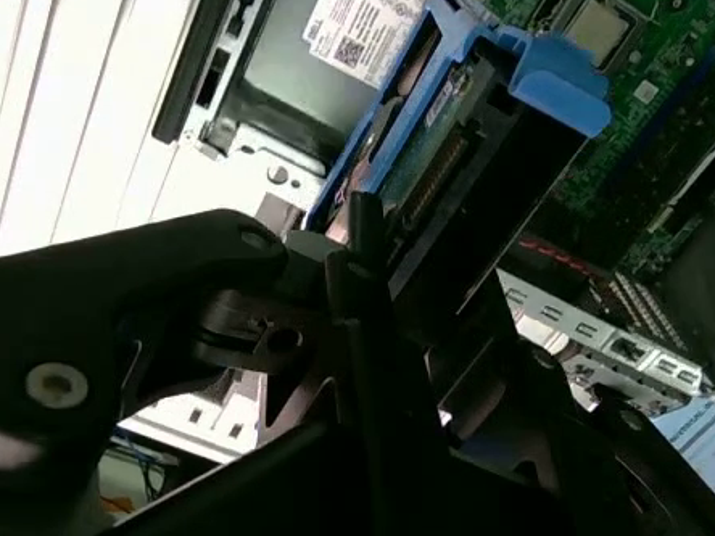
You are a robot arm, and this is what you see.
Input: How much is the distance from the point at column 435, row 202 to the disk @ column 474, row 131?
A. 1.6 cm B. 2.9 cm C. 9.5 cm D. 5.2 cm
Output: A
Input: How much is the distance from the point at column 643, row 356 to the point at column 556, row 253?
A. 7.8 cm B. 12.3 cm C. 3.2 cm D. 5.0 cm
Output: A
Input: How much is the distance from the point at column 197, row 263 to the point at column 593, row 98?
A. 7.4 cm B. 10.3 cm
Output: A
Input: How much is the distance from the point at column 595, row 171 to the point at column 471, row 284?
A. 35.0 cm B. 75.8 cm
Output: A
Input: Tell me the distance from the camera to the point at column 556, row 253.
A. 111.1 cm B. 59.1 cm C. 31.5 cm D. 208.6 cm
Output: C
